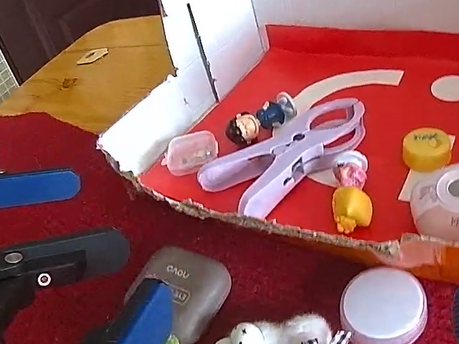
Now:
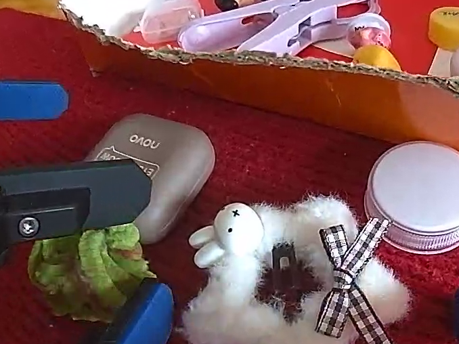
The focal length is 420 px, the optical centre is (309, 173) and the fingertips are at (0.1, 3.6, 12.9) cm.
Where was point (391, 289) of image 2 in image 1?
out of view
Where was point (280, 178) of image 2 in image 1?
[278, 296]
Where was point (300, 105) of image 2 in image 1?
[291, 241]
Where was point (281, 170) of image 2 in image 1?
[279, 290]
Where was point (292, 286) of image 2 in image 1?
out of view
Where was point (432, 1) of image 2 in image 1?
[409, 119]
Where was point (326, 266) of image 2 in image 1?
out of view
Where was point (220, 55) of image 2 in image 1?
[226, 217]
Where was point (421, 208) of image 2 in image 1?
[378, 321]
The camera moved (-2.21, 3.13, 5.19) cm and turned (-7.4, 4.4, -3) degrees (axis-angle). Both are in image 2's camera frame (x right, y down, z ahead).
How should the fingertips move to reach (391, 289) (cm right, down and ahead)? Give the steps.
Match in image 1: out of view, so can't triangulate
Depth ~ 11.3 cm
Right of the camera ~ 2.3 cm
Down from the camera ~ 3.3 cm
From the fingertips = (right, down, depth) - fingertips = (2.3, 3.3, 11.3) - (0.1, 3.6, 12.9) = (2.2, -0.3, -1.6) cm
Would the fingertips close on that exact spot? maybe
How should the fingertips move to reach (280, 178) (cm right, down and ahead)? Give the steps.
Match in image 1: (278, 296)
Lens distortion: too large to triangulate
Depth ~ 15.4 cm
Right of the camera = (x - centre x) * depth / focal length = (280 - 309) * 15.4 / 420 = -1.1 cm
Down from the camera = (y - centre y) * depth / focal length = (178 - 173) * 15.4 / 420 = 0.2 cm
From the fingertips = (right, down, depth) - fingertips = (-1.1, 0.2, 15.4) - (0.1, 3.6, 12.9) = (-1.2, -3.4, 2.5) cm
Would the fingertips close on that exact spot? no
